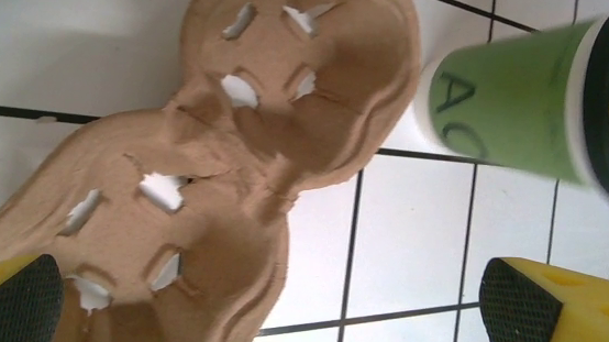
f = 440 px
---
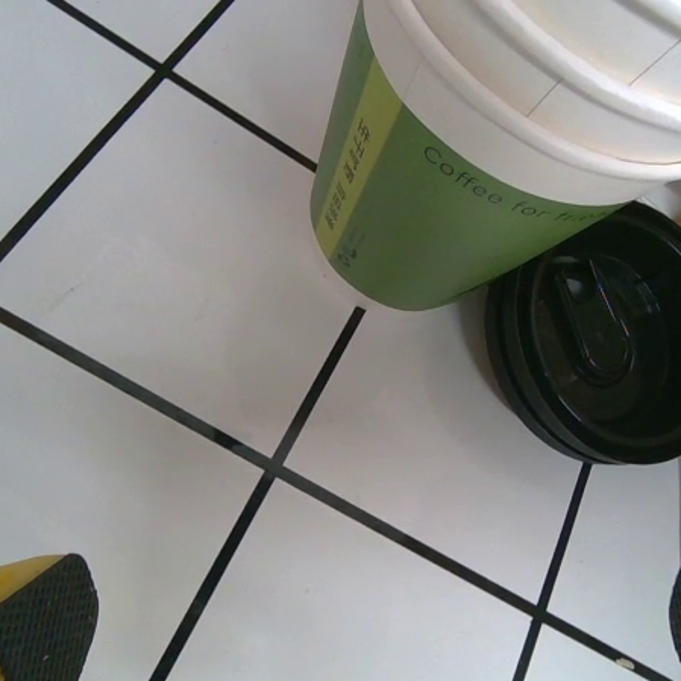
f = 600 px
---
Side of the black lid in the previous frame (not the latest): right.
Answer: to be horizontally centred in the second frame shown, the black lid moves left.
